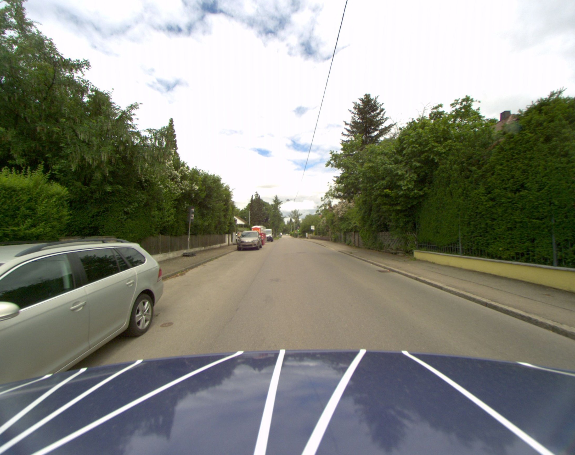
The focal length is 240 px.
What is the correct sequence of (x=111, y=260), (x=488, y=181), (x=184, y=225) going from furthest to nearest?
(x=184, y=225) > (x=488, y=181) > (x=111, y=260)

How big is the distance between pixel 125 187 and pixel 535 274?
40.0 feet

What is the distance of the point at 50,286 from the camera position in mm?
2472

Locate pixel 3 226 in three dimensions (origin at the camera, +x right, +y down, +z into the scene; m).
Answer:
(-5.91, -0.01, 4.82)

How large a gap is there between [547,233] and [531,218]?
1.51 feet

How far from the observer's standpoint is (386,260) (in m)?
11.8

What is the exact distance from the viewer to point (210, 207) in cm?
1670

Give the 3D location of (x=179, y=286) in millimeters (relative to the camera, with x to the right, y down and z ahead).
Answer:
(-3423, 1853, 7421)

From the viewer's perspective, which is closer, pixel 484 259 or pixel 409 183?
pixel 484 259

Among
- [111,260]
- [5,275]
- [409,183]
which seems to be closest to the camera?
[5,275]

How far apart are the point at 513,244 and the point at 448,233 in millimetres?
2471

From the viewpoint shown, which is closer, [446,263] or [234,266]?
[446,263]

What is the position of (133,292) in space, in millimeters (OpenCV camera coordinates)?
(-2300, 965, 3471)

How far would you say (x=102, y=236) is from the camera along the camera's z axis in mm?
8046

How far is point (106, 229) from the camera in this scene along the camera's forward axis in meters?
8.00

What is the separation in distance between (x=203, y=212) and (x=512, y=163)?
1548 cm

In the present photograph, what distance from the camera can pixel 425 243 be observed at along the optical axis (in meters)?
10.3

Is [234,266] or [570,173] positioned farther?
[234,266]

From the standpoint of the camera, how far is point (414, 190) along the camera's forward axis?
1065 cm

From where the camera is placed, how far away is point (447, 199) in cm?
892

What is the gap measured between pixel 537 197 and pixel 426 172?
4535 mm

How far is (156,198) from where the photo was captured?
10.0 metres

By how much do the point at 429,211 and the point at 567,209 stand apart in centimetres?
482
